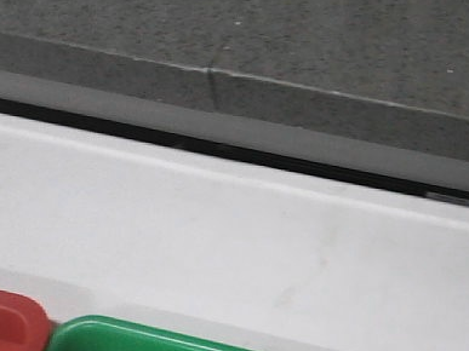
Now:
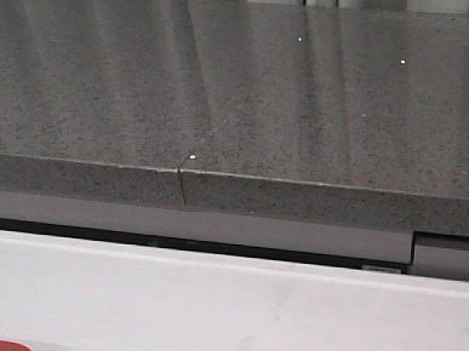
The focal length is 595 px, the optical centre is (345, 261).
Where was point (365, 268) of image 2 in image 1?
[429, 195]
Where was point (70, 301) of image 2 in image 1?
[86, 222]
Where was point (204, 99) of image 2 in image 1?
out of view
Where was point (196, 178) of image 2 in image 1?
[232, 81]
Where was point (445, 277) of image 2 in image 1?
out of view
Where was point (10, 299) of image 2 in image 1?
[16, 214]
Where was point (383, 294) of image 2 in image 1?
[451, 237]
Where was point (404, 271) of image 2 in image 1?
out of view
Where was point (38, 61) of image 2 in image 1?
out of view
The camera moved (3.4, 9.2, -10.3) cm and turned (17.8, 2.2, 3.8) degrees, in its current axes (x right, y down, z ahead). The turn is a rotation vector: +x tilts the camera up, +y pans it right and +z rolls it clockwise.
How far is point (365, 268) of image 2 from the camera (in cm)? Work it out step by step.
In image 1: (429, 195)
Lens distortion: small
Without the rotation = (429, 195) rotated by (-17.8, -2.2, -3.8) degrees = (408, 377)
Parallax in y = 377 - 268 = 109 px
Pixels from centre = 377 - 261 = 116 px
Depth = (focal length * move down - pixels from centre * move ahead) / parallax = (595 * 9.2 - 116 * (-10.3)) / 109 = (5474 - (-1194.8)) / 109 = 6668.8 / 109 = 61.2 cm
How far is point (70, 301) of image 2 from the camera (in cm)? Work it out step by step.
In image 1: (86, 222)
Lens distortion: small
Without the rotation = (86, 222) rotated by (-17.8, -2.2, -3.8) degrees = (53, 430)
Parallax in y = 430 - 301 = 129 px
Pixels from centre = 430 - 261 = 169 px
Depth = (focal length * move down - pixels from centre * move ahead) / parallax = (595 * 9.2 - 169 * (-10.3)) / 129 = (5474 - (-1740.7)) / 129 = 7214.7 / 129 = 55.9 cm
